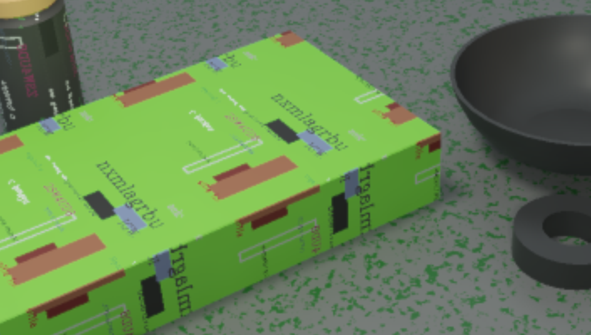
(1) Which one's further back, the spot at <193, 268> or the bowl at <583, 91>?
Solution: the bowl at <583, 91>
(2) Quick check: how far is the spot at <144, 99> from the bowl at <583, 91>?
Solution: 12.1in
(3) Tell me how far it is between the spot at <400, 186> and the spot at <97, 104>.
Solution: 8.2in
